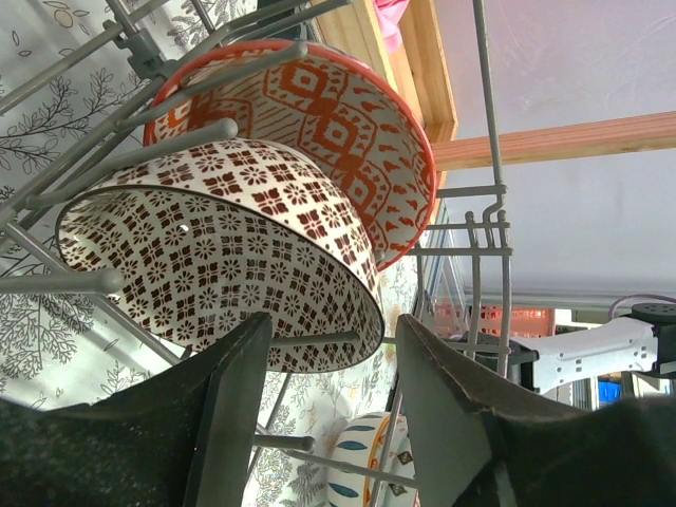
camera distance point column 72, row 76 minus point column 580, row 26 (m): -0.314
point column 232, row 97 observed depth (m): 0.173
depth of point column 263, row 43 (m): 0.125
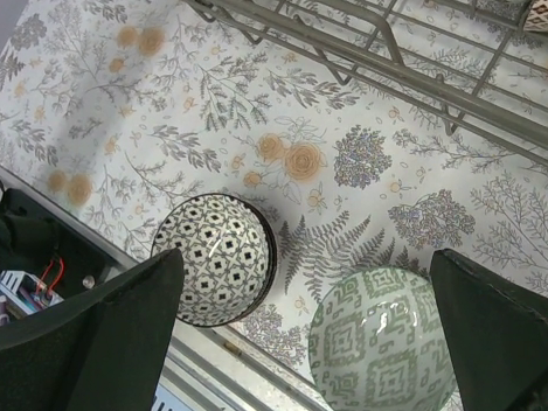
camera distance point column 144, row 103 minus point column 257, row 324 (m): 0.102
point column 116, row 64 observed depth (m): 0.584
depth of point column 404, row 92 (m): 0.429
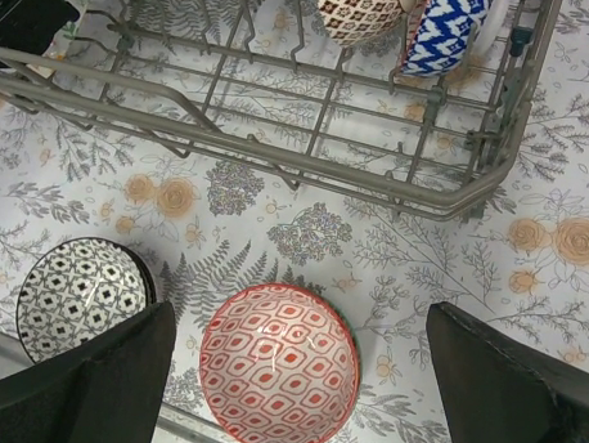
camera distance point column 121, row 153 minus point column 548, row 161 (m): 0.095
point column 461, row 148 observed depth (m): 0.435
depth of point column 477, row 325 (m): 0.118
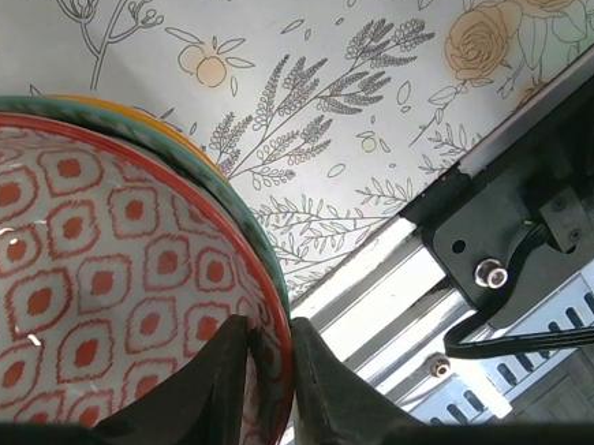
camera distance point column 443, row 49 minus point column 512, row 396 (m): -0.066
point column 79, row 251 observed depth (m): 0.163
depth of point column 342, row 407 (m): 0.083
